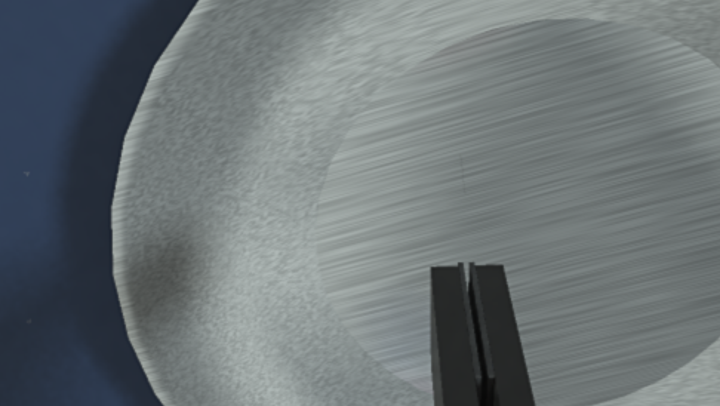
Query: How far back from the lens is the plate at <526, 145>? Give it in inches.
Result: 7.5 inches.
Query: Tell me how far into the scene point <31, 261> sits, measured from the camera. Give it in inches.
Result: 8.5 inches.
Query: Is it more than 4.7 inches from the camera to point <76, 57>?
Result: Yes.
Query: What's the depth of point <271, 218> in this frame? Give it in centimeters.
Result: 19.8 centimeters.
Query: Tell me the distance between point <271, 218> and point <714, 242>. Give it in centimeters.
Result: 10.9 centimeters.
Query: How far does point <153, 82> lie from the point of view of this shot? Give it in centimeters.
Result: 16.4 centimeters.
